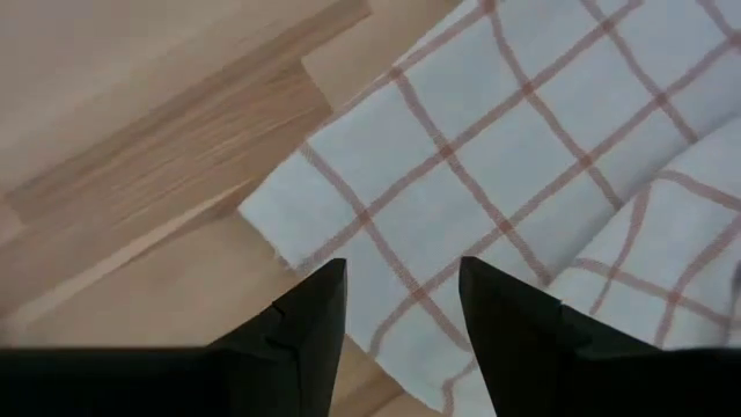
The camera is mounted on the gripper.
The remaining forward travel before the fingers are even with the cloth located at <494, 146> is 0.131 meters.
The in-plane displacement between the gripper axis and the cloth located at <494, 146> amounts to 0.063 meters right and 0.016 meters up.
